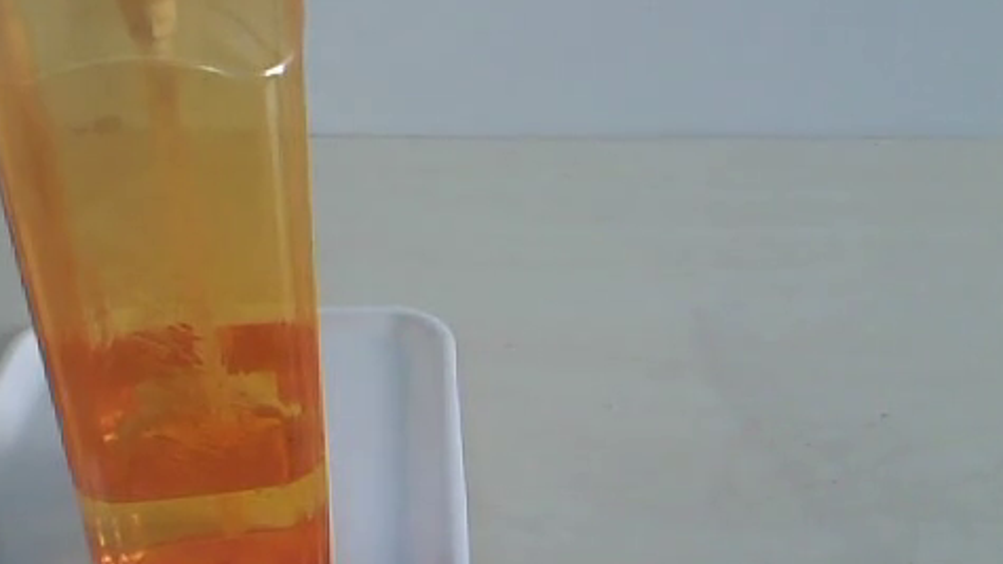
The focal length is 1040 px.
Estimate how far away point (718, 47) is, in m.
0.622
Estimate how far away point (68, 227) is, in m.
0.247
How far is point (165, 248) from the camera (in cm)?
25.5
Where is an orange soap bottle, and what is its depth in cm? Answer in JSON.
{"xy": [180, 334], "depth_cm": 27.0}
